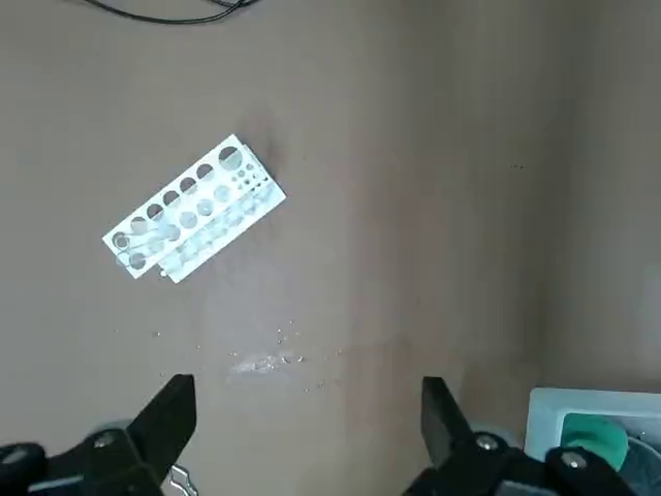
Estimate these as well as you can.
How far is it, along the gripper's heading, from the fingertips to the white perforated rack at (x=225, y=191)?
Answer:
373 mm
What lateral correction lines the TCP up with the white perforated rack?
Answer:
left 136 mm
What vertical correction in the tool frame aligns the tool tip with the white perforated rack?
Answer:
up 84 mm
